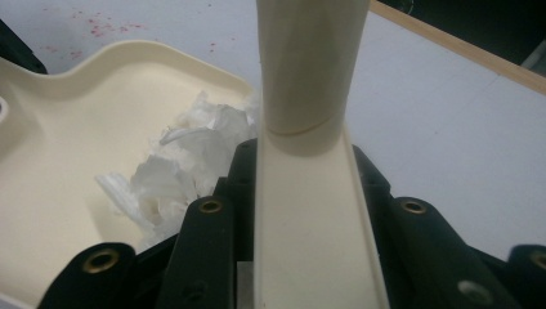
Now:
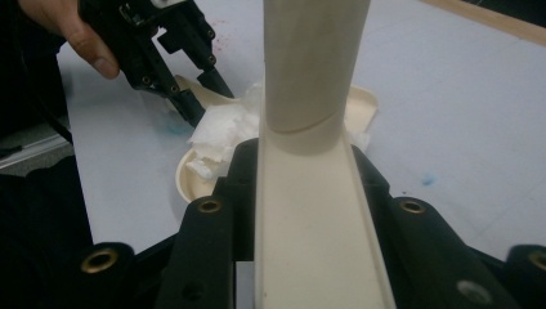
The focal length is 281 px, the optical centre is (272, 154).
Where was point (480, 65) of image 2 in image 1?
[471, 108]
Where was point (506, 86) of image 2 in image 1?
[507, 140]
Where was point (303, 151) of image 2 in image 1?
moved
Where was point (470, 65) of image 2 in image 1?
[461, 107]
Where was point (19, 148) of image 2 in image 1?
out of view
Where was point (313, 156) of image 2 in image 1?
moved
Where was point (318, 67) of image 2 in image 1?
moved
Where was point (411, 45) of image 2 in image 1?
[389, 77]
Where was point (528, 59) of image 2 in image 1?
[515, 102]
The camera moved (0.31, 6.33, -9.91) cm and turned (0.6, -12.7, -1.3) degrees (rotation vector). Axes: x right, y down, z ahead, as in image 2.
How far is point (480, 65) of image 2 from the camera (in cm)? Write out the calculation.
Match in image 1: (471, 108)
Lens distortion: small
With the camera's turn undone = (471, 108) rotated by (-0.6, 12.7, 1.3) degrees = (585, 108)
Disparity in x = 585 - 480 = 105 px
Pixels from centre = 585 - 272 = 313 px
Depth = (focal length * move right - pixels from centre * move ahead) / disparity = (281 * 0.31 - 313 * (-9.91)) / 105 = (87.11 - (-3101.83)) / 105 = 3188.94 / 105 = 30.4 cm
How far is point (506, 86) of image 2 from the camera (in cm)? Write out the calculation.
Match in image 1: (507, 140)
Lens distortion: small
With the camera's turn undone = (507, 140) rotated by (-0.6, 12.7, 1.3) degrees = (640, 147)
Disparity in x = 640 - 506 = 134 px
Pixels from centre = 640 - 272 = 368 px
Depth = (focal length * move right - pixels from centre * move ahead) / disparity = (281 * 0.31 - 368 * (-9.91)) / 134 = (87.11 - (-3646.88)) / 134 = 3733.99 / 134 = 27.9 cm
